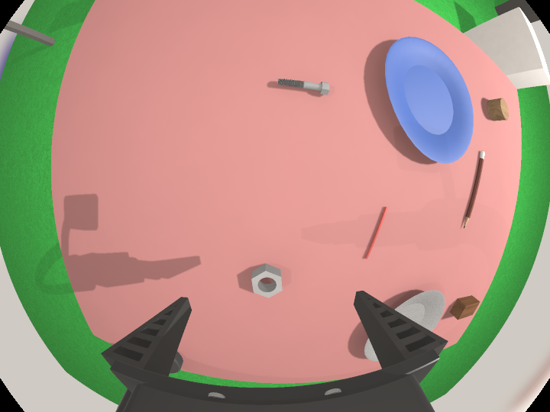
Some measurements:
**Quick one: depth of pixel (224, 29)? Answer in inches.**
6.3 in

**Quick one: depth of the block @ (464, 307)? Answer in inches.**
9.2 in

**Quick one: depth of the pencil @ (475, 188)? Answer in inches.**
8.1 in

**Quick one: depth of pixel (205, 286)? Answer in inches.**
8.9 in

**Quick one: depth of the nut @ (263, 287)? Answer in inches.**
8.6 in

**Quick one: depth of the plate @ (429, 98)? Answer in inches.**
7.1 in

